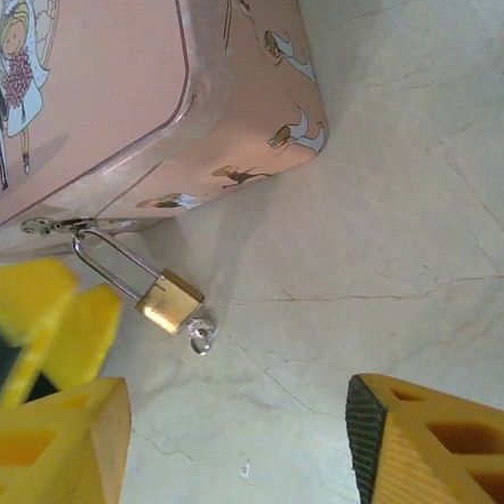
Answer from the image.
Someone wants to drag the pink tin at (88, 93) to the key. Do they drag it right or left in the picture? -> right
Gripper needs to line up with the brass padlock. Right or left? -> left
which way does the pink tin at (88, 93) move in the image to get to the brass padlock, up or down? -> down
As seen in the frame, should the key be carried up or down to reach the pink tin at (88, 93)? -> up
